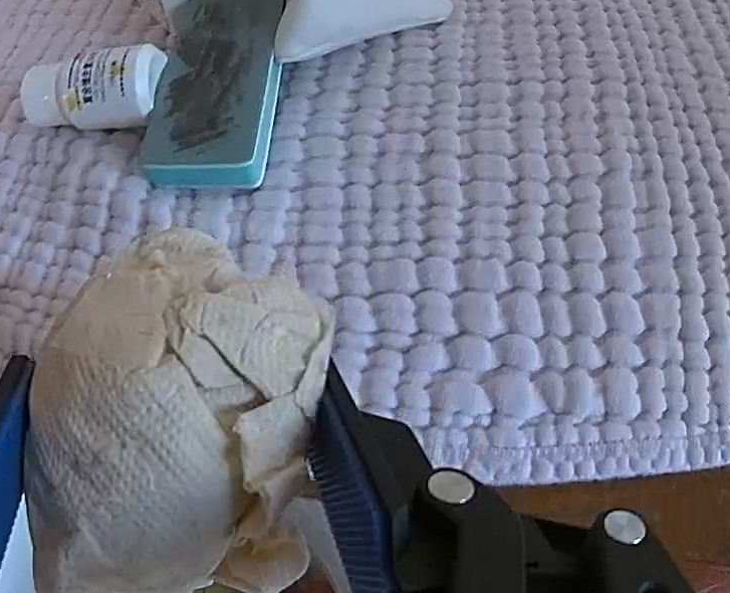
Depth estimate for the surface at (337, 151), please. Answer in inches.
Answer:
I'd estimate 8.9 in.
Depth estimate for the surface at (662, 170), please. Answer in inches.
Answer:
I'd estimate 8.6 in.
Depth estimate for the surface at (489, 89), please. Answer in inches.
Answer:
I'd estimate 9.4 in.
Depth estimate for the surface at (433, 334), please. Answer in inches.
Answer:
I'd estimate 7.5 in.
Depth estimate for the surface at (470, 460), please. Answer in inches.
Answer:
I'd estimate 6.8 in.
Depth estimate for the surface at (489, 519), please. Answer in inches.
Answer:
I'd estimate 3.1 in.
